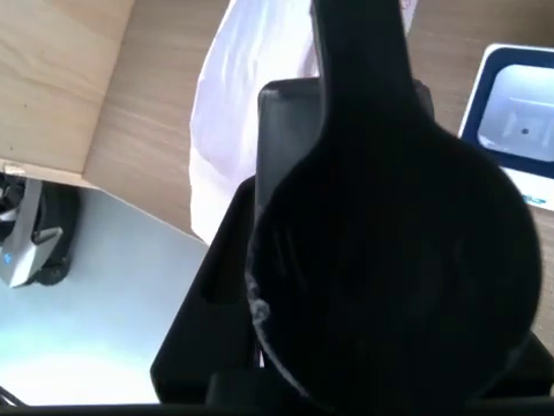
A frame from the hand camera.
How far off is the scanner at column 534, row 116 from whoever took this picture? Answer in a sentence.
It's roughly 0.275 m from the lens.

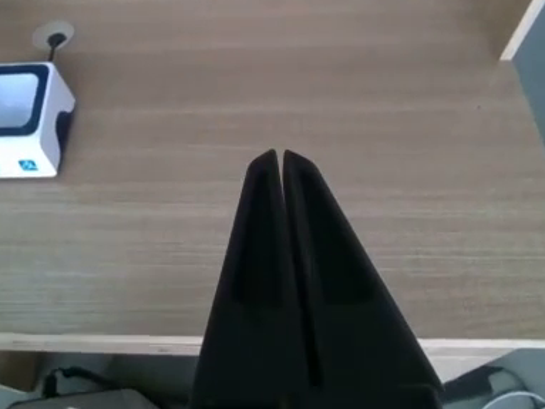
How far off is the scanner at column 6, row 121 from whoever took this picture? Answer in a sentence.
It's roughly 0.448 m from the lens.

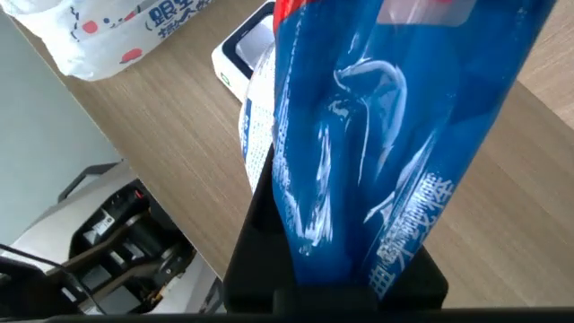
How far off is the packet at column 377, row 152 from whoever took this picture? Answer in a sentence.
It's roughly 0.063 m from the lens.

